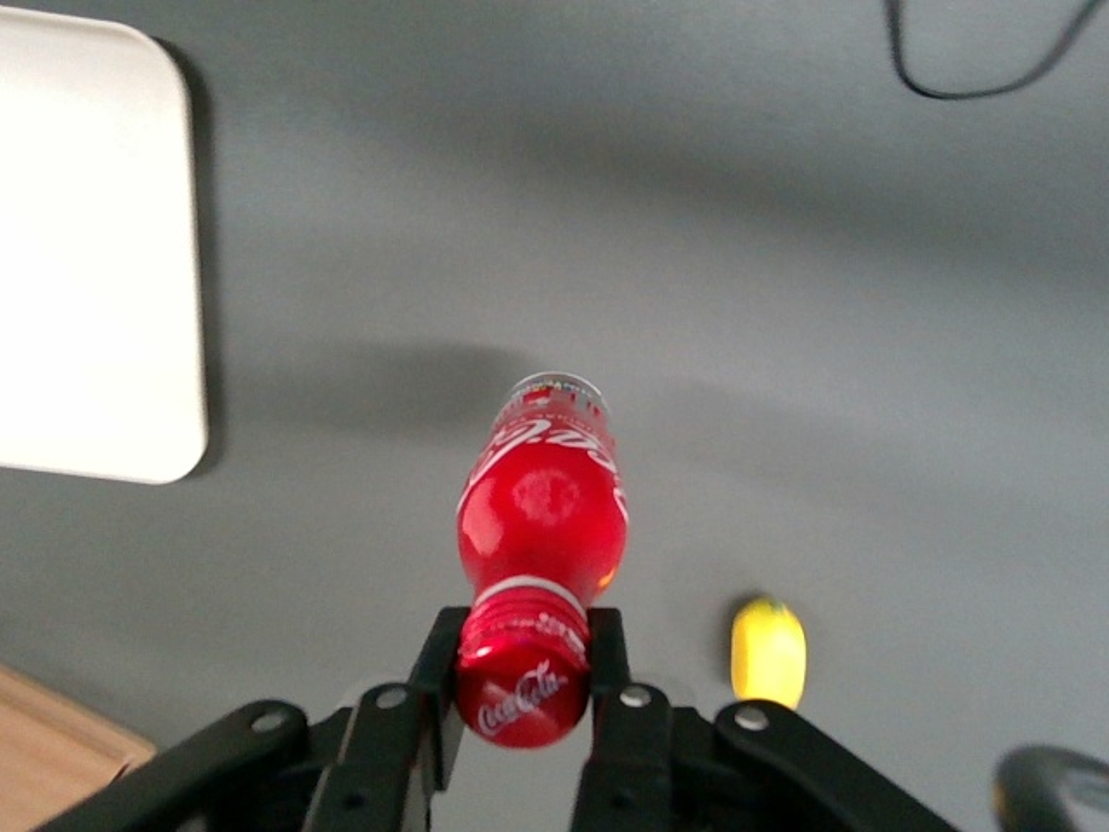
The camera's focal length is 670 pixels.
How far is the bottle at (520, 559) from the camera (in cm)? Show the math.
Physical size ≈ 4.1 cm
Endpoints: (461, 559), (618, 560)
Size in pixels = √((618 − 461)² + (560 − 559)²) = 157 px
Distance = focal length × physical size / size in pixels = 670 × 4.1 / 157 = 17.5 cm
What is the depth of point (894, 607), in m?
0.47
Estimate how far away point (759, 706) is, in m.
0.10
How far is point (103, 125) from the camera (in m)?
0.37
